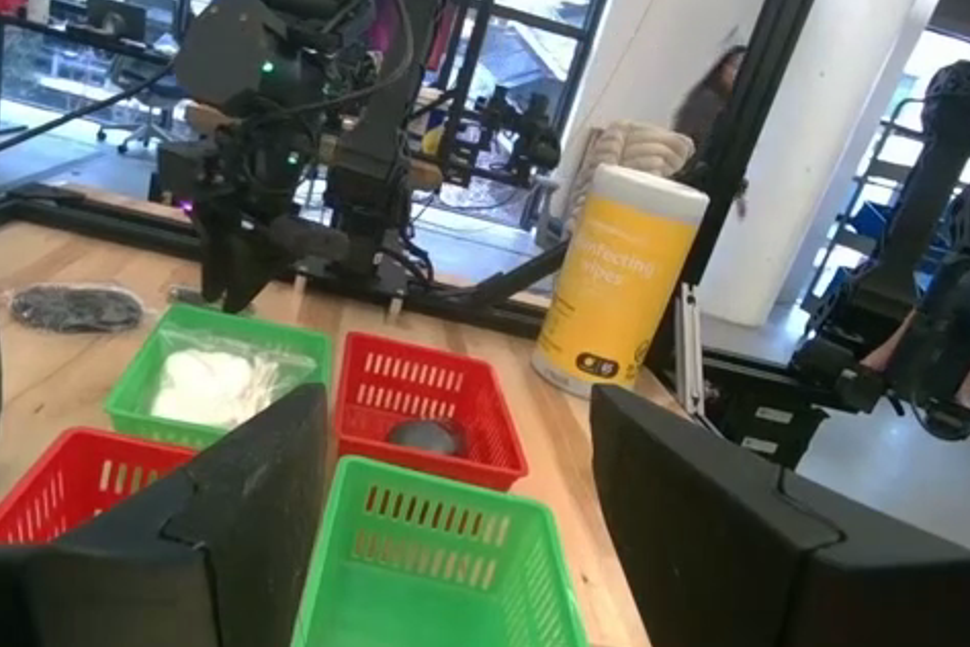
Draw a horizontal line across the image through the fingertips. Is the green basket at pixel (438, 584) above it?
no
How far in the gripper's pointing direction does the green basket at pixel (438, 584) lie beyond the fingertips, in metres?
0.181
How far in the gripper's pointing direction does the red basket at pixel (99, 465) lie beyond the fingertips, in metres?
0.164
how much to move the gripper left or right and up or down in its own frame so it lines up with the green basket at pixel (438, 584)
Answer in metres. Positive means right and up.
(0.005, -0.207)
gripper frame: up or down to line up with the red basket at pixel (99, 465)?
down
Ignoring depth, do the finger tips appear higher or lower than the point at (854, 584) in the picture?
higher
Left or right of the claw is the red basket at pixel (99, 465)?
left
